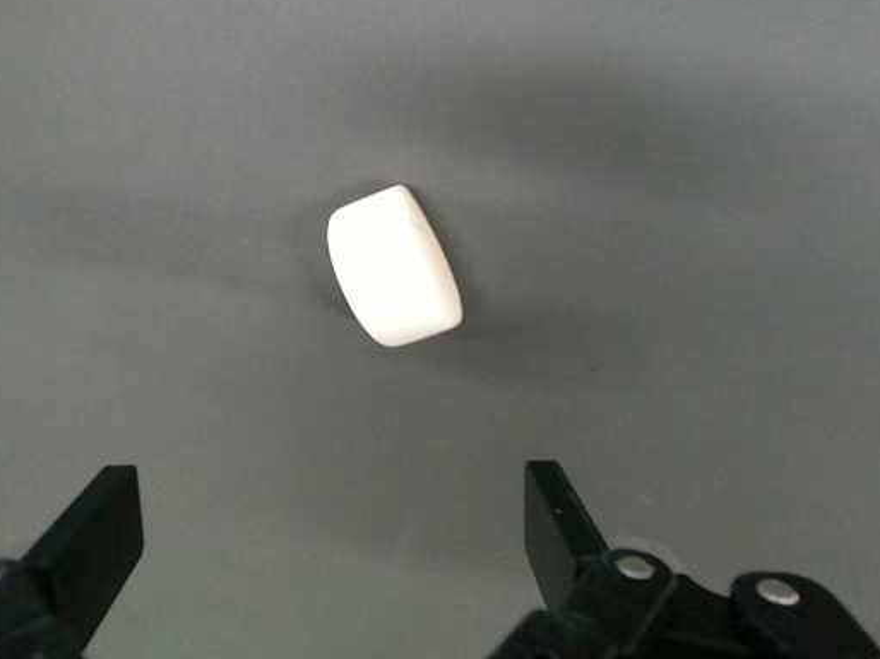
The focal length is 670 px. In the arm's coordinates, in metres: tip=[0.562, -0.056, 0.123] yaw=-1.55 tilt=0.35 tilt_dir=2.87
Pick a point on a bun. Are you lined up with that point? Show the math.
Bun: at (392, 267)
Going straight down, the gripper lands at: (375, 313)
Offset right in the image ≈ 0.006 m
Offset up in the image ≈ 0.016 m
Image right, in the arm's axes = (cos(yaw), sin(yaw)) = (cos(-1.55), sin(-1.55)) = (0.021, -1.000)
Image up, in the arm's axes = (-sin(yaw), cos(yaw)) = (1.000, 0.021)
Move = offset right × image right + offset up × image up = 0.006 × (0.021, -1.000) + 0.016 × (1.000, 0.021) = (0.016, -0.006) m
Goal = tip + move = (0.562, -0.056) + (0.016, -0.006) = (0.578, -0.062) m
Length of the move = √(0.016² + (-0.006)²) = 0.017 m
Lined up (within 0.02 m)? 0.017 < 0.02, so yes
